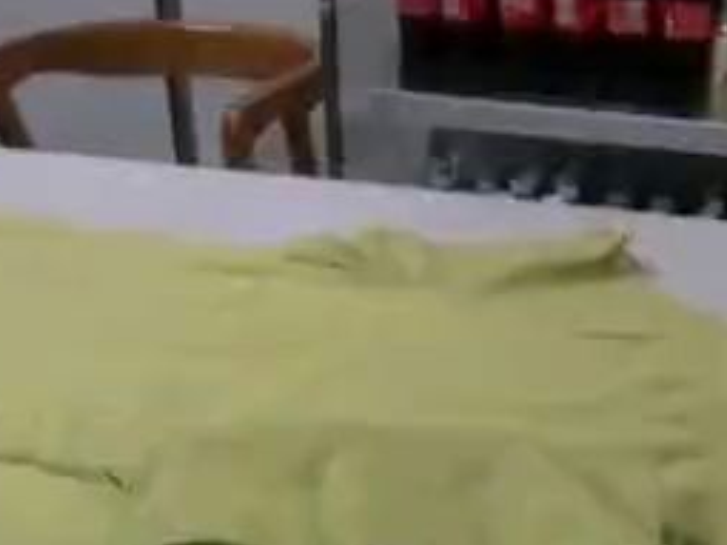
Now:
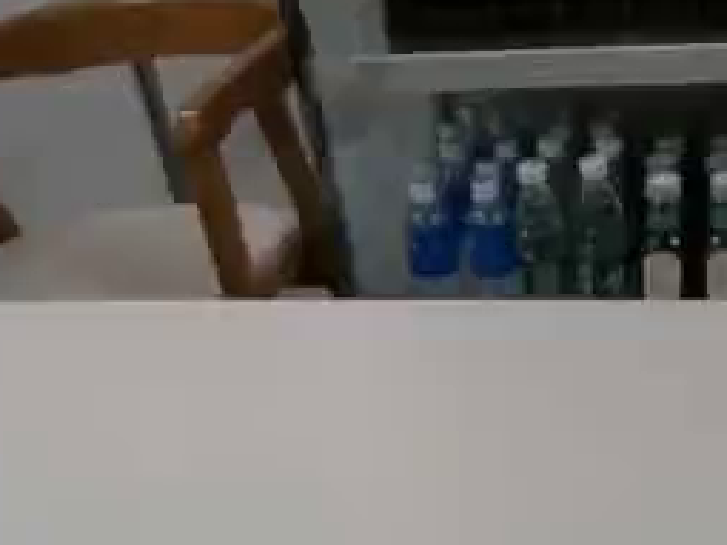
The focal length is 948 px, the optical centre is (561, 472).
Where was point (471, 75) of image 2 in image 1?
[465, 117]
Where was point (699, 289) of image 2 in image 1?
hidden
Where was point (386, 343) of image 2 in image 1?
[395, 204]
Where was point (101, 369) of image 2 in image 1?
[214, 196]
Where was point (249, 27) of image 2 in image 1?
[286, 59]
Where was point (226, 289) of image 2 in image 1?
hidden
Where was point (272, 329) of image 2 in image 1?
[323, 192]
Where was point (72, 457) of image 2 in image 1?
[203, 226]
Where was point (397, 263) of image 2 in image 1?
hidden
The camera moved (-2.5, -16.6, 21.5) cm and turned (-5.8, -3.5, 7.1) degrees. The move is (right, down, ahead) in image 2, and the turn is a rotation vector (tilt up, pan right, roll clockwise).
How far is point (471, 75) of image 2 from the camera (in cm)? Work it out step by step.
Same point in image 1: (465, 117)
Lens distortion: small
With the camera's turn undone = (465, 117) rotated by (5.8, 3.5, -7.1) degrees = (469, 17)
Parallax in y = 17 − 75 = -58 px
Pixels from centre = 17 − 472 = -455 px
Depth = (focal length × move down − pixels from centre × move ahead) / parallax = (948 × (-16.6) − (-455) × 21.5) / (-58) = (-15736.8 − (-9782.5)) / (-58) = -5954.3 / (-58) = 102.7 cm
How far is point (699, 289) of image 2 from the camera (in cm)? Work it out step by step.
Same point in image 1: hidden, so can't triangulate
Depth ≈ 115.0 cm
